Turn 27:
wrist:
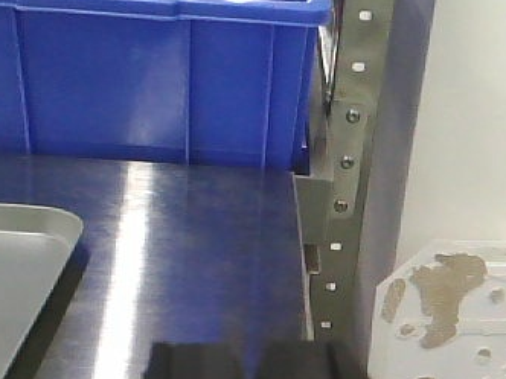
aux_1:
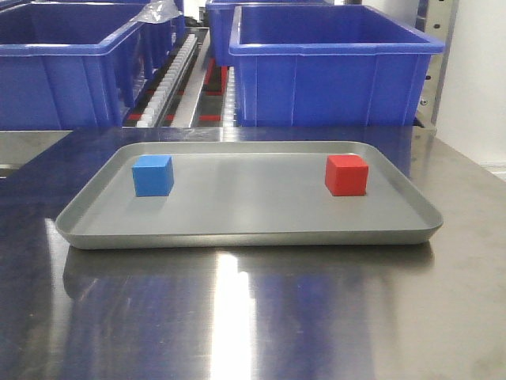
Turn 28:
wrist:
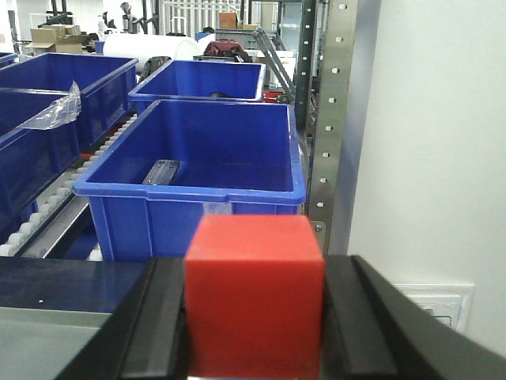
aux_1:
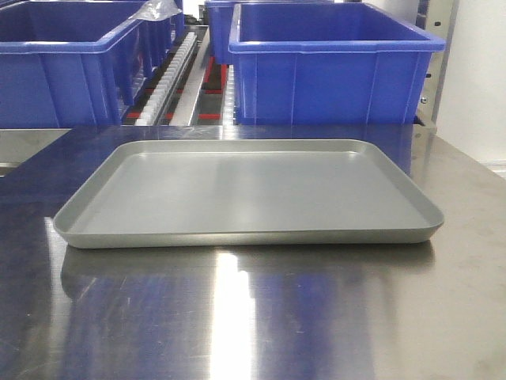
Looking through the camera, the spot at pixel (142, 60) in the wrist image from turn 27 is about 59 centimeters away.
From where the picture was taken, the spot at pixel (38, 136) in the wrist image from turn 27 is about 63 centimeters away.
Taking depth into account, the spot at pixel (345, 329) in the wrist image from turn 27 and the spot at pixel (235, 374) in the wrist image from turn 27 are 75 centimeters apart.
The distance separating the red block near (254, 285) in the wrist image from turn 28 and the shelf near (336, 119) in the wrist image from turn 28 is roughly 62 centimeters.
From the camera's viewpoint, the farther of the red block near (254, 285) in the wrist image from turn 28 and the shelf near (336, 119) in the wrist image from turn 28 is the shelf.
